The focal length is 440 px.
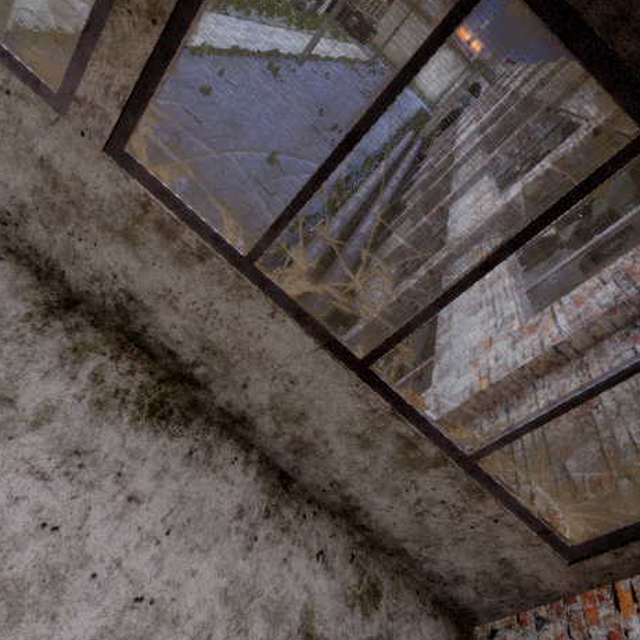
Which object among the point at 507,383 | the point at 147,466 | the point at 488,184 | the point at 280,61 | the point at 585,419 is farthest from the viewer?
the point at 280,61

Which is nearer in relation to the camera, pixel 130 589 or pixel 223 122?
pixel 130 589

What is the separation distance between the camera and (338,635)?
224 centimetres

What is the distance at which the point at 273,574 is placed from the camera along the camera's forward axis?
2.21 m

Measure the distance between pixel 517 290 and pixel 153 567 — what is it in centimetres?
506

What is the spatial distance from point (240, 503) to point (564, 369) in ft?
9.28

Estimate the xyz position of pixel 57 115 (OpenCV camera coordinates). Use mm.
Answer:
(-1125, -886, 1880)

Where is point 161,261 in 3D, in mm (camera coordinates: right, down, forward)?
(-745, -288, 2107)

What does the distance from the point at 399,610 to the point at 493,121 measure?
19985 millimetres

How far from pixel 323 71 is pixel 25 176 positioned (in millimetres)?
34736

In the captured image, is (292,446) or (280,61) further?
(280,61)

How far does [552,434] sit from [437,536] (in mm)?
1385

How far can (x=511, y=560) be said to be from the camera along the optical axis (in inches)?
95.6

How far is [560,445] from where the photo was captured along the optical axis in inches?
125

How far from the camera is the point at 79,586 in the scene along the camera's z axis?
1.73 metres

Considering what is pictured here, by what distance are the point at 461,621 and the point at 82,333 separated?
271 cm

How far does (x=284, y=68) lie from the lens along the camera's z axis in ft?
83.2

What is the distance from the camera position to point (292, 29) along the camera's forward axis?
3350 cm

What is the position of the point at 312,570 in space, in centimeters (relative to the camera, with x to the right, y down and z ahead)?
(-3, 124, 235)

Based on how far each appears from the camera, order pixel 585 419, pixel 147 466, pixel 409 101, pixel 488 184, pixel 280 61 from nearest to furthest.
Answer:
pixel 147 466, pixel 585 419, pixel 488 184, pixel 280 61, pixel 409 101

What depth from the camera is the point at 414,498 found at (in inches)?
94.6

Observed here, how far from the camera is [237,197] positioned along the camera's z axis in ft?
43.6

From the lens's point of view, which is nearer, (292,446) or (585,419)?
(292,446)
